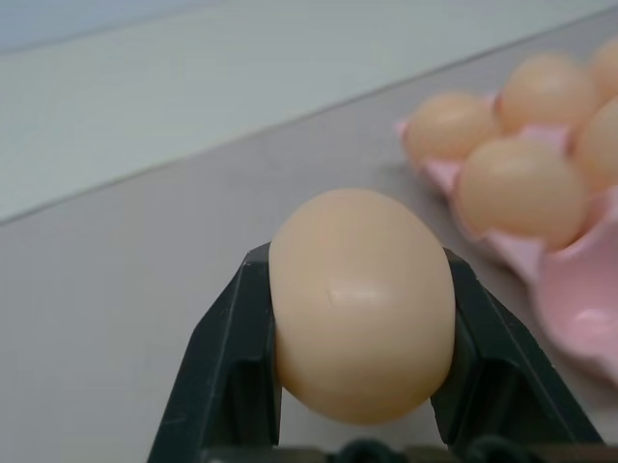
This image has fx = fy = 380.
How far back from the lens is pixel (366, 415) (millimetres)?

66

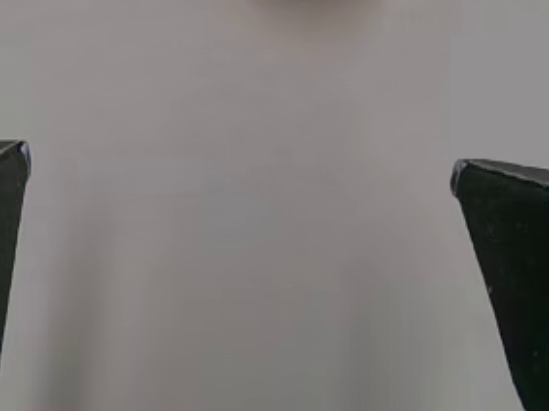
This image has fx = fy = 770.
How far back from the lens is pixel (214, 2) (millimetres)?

192

